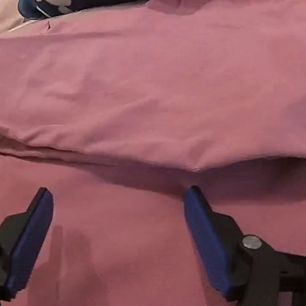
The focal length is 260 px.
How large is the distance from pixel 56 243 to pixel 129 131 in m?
0.072

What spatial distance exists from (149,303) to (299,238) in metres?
0.065

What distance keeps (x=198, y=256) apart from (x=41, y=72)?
17.5 centimetres

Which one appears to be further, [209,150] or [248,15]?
[248,15]

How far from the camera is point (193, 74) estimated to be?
15.9cm

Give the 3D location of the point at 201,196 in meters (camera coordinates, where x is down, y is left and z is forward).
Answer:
(0.018, -0.020, 0.106)

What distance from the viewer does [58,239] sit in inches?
4.64

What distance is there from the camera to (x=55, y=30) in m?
0.260

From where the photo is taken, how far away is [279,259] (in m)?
0.076

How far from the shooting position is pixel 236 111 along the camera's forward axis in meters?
0.132

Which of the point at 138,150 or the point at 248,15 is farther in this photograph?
the point at 248,15

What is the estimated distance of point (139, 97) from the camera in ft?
0.521

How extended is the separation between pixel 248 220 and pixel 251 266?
0.035 m

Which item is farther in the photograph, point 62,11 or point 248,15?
point 62,11

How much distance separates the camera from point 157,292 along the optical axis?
0.311 ft

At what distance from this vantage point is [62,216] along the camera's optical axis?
125 millimetres

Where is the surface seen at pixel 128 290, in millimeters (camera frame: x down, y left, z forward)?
(58, 8, 97)
